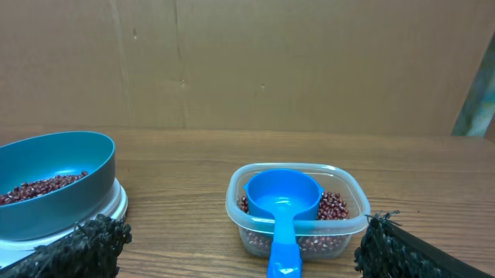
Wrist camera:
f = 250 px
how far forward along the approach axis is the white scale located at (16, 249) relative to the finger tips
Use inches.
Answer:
I'd say 4.9in.
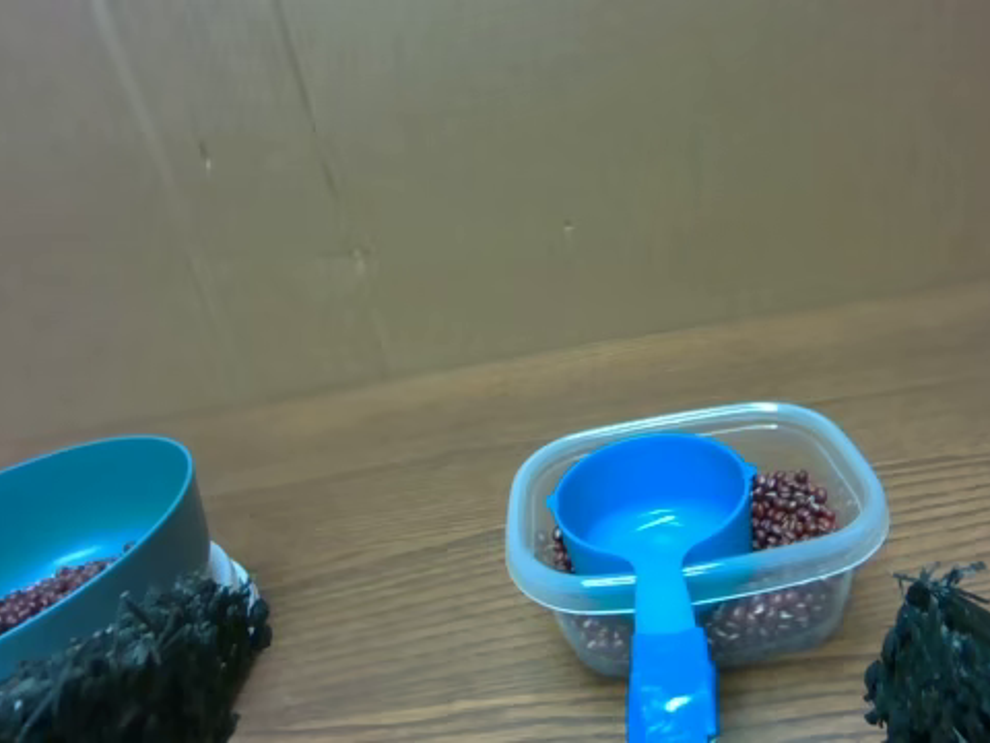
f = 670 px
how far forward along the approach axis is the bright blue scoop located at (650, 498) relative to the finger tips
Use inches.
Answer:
I'd say 8.4in.
